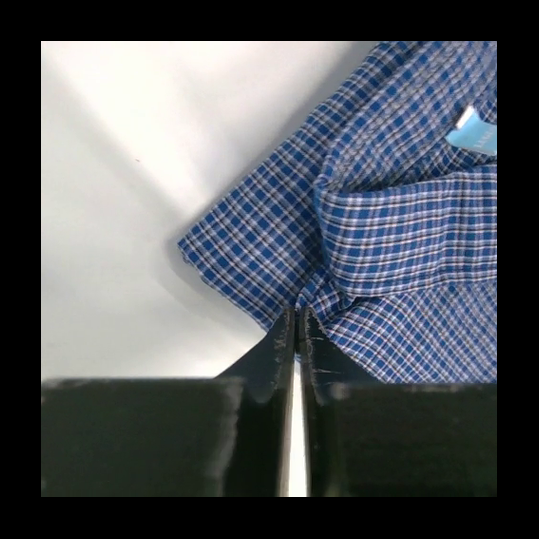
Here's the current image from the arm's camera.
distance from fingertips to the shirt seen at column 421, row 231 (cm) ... 6.7
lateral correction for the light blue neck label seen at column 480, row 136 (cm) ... right: 8.4
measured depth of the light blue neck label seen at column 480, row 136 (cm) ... 16.9
